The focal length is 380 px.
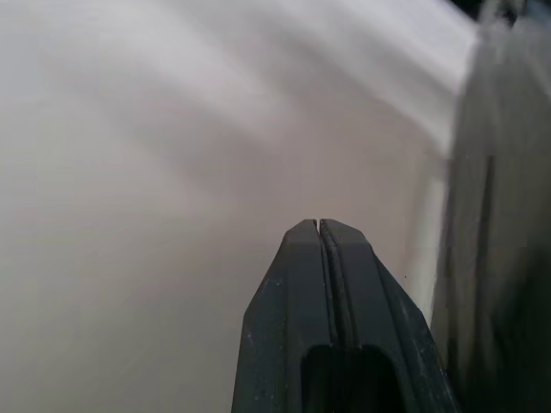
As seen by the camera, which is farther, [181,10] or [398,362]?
[181,10]

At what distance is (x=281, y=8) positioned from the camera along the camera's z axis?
0.257 metres

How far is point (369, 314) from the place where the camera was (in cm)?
6.2

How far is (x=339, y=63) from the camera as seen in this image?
9.71 inches

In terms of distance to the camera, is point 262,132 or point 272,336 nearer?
point 272,336

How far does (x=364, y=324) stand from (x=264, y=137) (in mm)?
114

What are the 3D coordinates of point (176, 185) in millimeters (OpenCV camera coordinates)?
(-32, -7, 122)

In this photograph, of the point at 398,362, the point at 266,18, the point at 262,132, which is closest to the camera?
the point at 398,362

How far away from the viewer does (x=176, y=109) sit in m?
0.147

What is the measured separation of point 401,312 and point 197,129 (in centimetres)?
10.7

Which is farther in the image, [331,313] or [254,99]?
[254,99]

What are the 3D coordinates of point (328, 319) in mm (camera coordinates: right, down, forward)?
(9, 19, 62)

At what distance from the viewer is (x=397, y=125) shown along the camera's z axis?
22.8 centimetres

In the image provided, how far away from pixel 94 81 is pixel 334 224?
0.336 ft

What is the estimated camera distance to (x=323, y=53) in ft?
0.800

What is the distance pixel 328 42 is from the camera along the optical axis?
26.0 cm

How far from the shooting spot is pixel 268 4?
252mm

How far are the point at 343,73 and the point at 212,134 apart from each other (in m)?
0.127

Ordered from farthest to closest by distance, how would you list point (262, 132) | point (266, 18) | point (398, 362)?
1. point (266, 18)
2. point (262, 132)
3. point (398, 362)

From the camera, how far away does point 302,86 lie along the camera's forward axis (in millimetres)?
204

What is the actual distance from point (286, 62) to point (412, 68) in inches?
5.68

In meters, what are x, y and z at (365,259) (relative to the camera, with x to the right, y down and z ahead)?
(0.017, 0.010, 0.072)
